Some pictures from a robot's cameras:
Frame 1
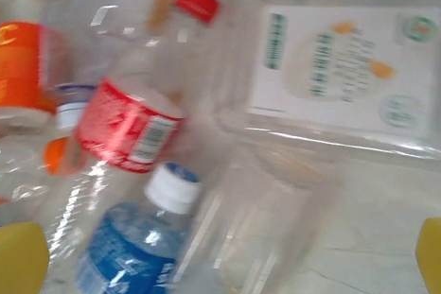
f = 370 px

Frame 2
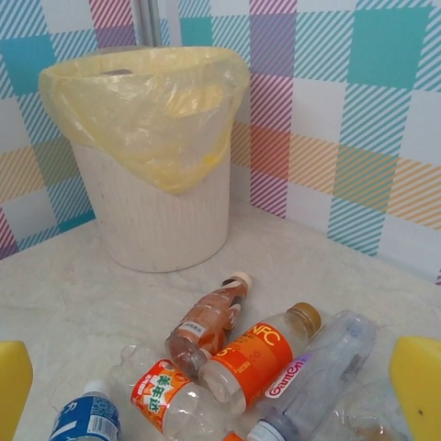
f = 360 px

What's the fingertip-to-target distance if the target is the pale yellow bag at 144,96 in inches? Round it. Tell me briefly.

Approximately 14 inches.

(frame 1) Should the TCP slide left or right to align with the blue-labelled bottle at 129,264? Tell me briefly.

It's left for the blue-labelled bottle at 129,264.

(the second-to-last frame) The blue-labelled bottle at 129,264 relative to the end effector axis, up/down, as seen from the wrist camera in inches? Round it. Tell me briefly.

Roughly 4 inches down.

